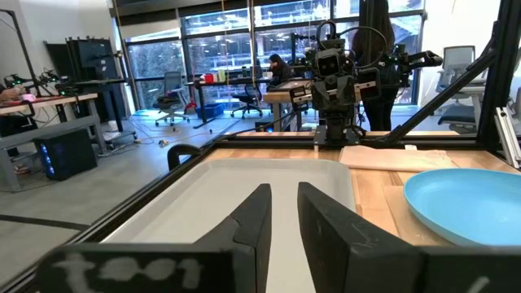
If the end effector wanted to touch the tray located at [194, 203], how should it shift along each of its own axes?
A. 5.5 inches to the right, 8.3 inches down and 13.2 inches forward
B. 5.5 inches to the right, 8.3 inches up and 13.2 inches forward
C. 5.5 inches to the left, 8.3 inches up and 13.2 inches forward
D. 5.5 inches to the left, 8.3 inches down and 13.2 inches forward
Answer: D. 5.5 inches to the left, 8.3 inches down and 13.2 inches forward
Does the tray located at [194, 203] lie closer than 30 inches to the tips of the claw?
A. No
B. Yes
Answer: B. Yes
